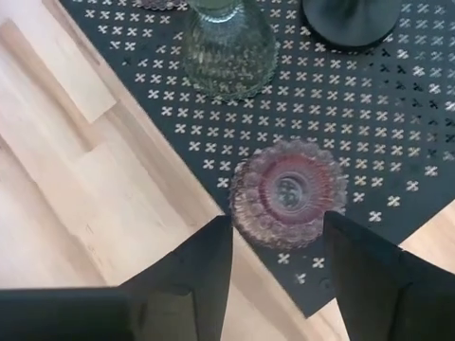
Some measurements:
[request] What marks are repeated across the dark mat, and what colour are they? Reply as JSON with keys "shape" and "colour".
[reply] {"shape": "small crosses", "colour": "white"}
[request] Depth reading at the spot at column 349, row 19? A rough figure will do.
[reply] I'd say 8 inches.
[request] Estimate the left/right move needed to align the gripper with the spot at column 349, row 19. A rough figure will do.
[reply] Looks like 2 inches right.
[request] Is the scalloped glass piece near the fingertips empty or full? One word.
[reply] Empty
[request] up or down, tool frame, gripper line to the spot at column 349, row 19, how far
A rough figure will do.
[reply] About 3 inches up.
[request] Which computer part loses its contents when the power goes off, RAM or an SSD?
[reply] RAM
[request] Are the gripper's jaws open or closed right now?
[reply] The gripper is open.
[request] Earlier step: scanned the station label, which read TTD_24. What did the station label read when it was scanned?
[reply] TTD_24
